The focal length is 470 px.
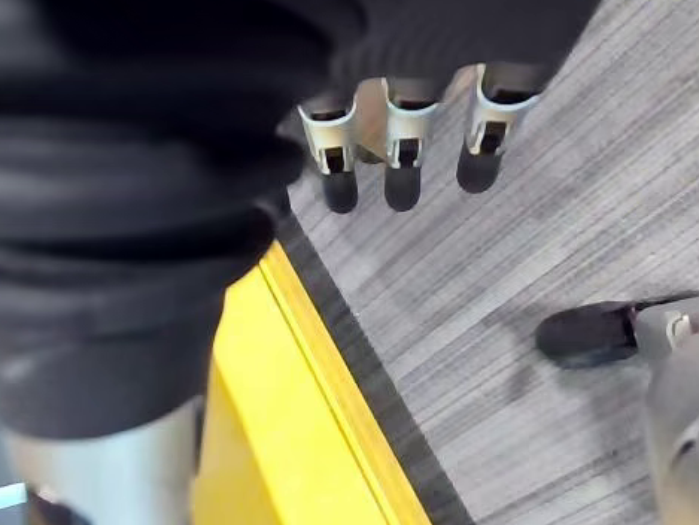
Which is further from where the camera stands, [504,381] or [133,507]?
[504,381]

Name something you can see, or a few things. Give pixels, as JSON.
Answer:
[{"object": "grey wood-grain floor", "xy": [635, 137]}]

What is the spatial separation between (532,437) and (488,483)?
85mm

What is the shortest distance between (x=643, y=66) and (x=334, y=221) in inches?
17.37

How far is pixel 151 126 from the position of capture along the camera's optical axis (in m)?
0.050

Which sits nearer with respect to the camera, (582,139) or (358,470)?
(358,470)

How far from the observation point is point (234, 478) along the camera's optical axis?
555mm

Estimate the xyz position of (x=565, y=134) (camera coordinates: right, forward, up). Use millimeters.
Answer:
(263, 600, 156)

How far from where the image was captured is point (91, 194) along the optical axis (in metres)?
0.047

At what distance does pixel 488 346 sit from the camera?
628mm

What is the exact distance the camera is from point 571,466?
0.572 m

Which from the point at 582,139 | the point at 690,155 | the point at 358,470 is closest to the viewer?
the point at 358,470

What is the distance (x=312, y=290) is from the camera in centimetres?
78.1

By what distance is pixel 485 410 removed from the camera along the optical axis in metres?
0.624

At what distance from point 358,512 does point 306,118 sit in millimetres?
439

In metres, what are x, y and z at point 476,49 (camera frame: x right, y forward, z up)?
(0.024, 0.094, 0.041)

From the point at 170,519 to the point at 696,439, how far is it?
18.2 centimetres

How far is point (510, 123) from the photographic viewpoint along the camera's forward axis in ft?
0.509
